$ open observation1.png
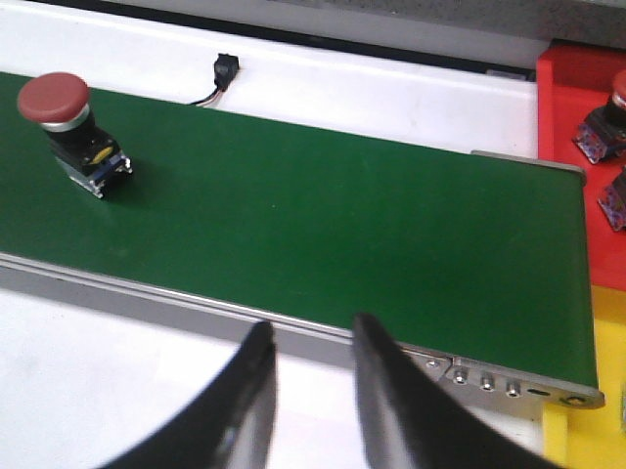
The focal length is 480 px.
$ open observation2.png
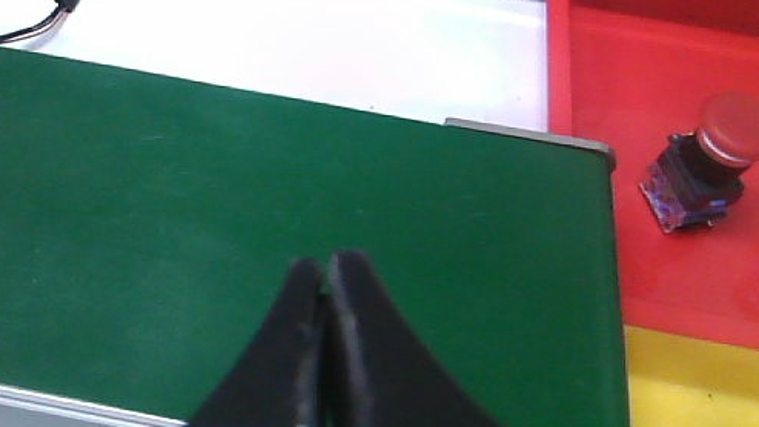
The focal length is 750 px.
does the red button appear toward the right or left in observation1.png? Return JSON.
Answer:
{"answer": "left"}
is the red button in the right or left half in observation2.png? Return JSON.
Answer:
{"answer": "right"}
